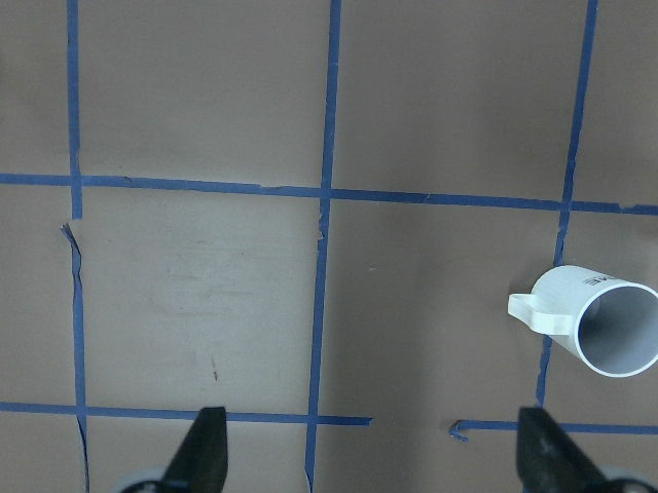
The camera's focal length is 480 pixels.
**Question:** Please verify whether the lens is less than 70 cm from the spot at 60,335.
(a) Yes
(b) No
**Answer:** a

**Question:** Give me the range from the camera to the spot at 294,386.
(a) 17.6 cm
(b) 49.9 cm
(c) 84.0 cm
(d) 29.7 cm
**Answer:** b

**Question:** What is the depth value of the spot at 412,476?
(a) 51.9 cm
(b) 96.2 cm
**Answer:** a

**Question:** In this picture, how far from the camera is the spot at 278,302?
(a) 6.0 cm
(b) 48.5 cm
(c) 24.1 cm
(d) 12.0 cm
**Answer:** b

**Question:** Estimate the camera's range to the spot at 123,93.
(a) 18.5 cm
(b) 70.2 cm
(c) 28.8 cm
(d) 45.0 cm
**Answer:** d

